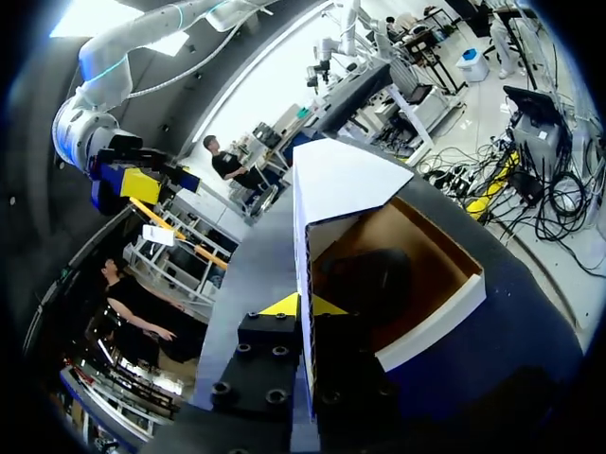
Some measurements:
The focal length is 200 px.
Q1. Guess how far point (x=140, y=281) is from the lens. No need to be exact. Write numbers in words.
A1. two thousand four hundred thirteen millimetres

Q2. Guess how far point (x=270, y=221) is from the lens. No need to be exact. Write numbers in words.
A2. six hundred thirty millimetres

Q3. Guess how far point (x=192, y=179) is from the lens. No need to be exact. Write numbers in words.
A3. two hundred eighteen millimetres

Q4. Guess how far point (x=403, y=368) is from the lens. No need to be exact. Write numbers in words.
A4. one hundred three millimetres

